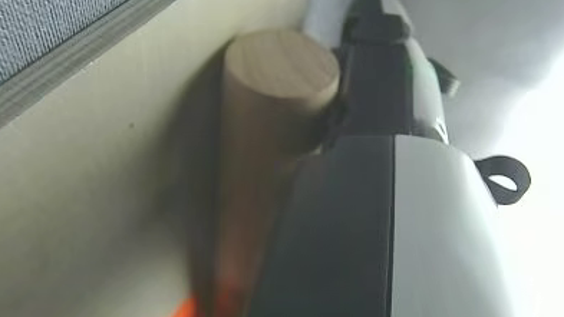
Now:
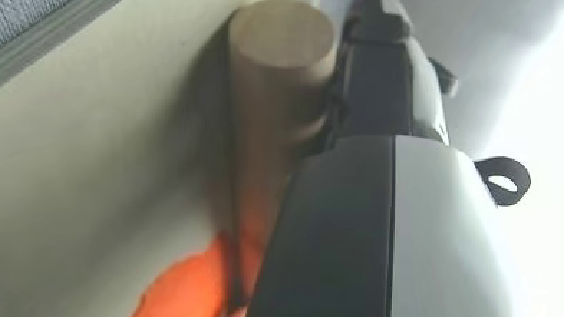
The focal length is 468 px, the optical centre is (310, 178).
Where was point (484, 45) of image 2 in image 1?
[476, 88]
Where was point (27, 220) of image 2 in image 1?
out of view
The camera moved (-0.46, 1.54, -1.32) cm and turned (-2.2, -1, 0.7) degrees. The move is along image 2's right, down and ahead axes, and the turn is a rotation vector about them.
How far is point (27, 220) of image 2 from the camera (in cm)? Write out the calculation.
Match in image 1: out of view, so can't triangulate
Depth ≈ 7.9 cm
